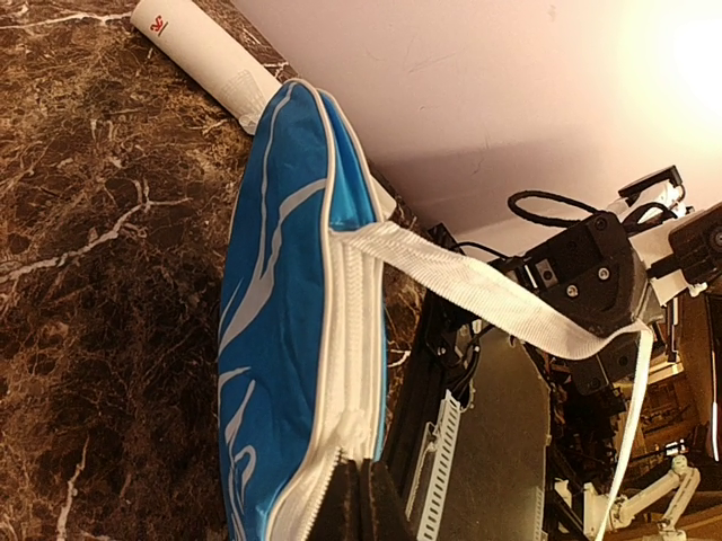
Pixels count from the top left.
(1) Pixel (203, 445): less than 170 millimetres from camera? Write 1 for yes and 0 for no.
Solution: 0
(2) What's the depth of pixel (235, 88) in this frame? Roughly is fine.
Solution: 371 millimetres or so.
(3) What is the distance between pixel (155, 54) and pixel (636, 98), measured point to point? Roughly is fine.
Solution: My estimate is 725 millimetres.
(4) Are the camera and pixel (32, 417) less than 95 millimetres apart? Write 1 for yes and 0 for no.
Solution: 0
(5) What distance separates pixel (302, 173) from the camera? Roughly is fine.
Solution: I'd say 137 millimetres.
